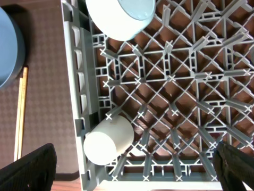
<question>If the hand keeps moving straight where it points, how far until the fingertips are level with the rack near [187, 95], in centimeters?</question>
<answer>24.1 centimeters more.</answer>
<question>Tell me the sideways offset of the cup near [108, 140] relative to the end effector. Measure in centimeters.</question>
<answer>That's 3.9 centimeters to the left.</answer>
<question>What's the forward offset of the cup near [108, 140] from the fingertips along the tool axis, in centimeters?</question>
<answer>Estimated 14.9 centimeters.</answer>
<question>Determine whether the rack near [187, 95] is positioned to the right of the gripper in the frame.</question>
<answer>Yes.</answer>
